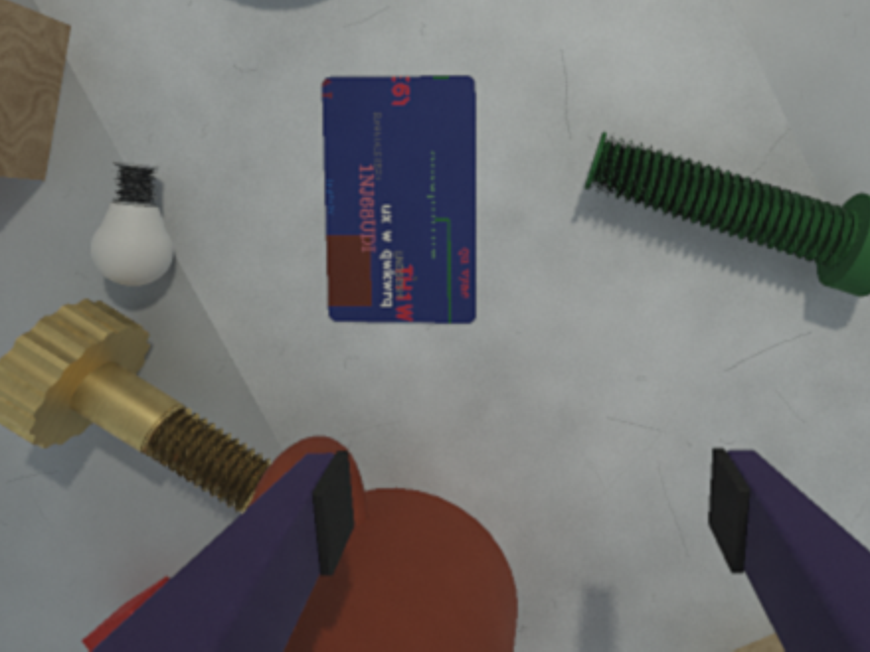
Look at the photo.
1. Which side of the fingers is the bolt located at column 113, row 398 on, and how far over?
Left by 13.4 cm
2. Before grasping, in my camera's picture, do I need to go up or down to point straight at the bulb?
Up
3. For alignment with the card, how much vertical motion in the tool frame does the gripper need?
Up by 4.6 cm
